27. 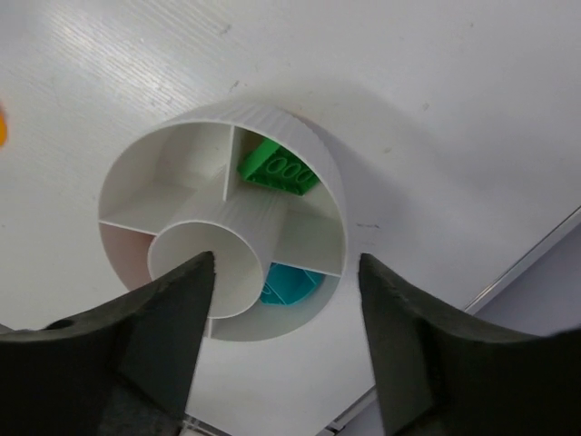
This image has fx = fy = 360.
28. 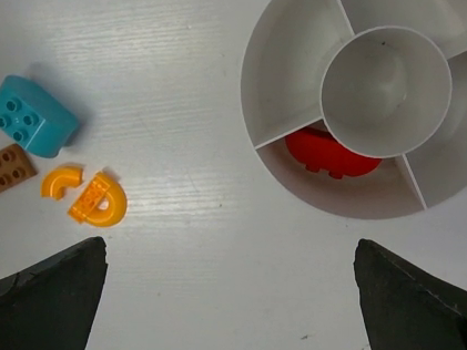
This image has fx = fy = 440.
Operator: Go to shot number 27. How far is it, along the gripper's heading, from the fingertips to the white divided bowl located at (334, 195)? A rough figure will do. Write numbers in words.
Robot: five centimetres
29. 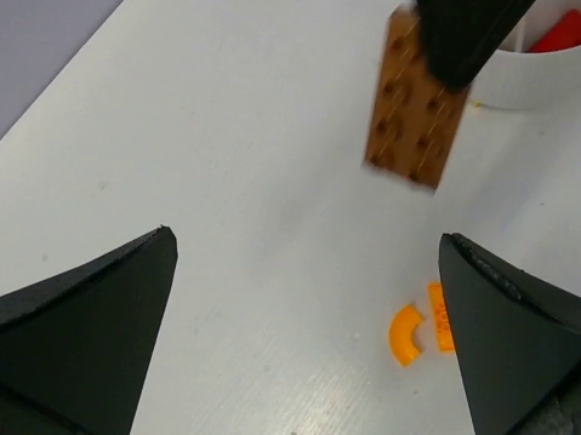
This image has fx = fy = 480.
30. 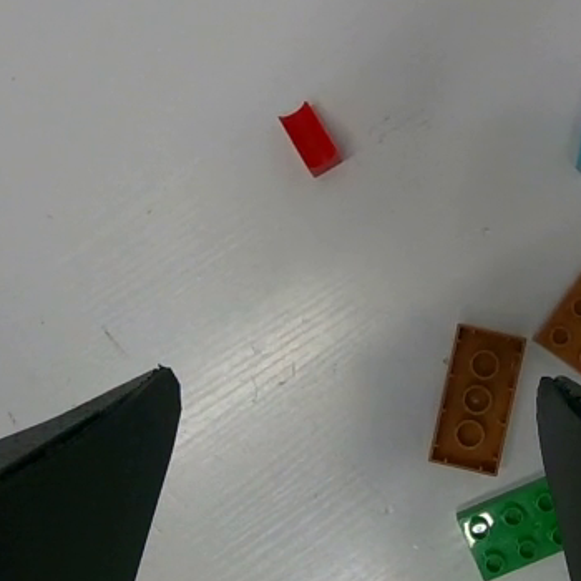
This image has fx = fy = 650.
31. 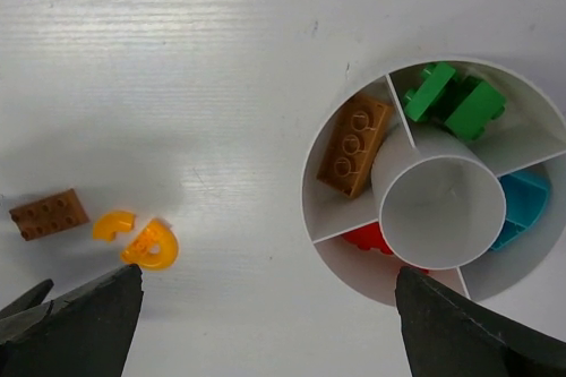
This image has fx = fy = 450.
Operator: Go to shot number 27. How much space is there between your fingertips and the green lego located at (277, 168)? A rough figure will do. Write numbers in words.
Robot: eight centimetres
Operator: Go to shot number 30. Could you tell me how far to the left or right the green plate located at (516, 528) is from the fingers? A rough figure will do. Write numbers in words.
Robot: right seven centimetres
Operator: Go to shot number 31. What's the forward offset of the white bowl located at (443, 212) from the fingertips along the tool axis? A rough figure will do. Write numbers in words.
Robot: eleven centimetres
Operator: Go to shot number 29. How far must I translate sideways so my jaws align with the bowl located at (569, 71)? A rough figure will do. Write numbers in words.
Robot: right seventeen centimetres
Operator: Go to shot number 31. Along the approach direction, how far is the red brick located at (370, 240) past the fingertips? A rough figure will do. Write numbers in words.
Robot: ten centimetres
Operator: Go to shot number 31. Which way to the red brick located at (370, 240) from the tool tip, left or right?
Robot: right
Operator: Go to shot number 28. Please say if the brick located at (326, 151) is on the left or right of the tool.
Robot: right
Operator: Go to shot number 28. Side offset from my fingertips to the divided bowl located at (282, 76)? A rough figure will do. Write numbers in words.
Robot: right three centimetres
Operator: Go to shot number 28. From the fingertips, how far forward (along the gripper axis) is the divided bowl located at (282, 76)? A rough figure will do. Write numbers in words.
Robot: seventeen centimetres
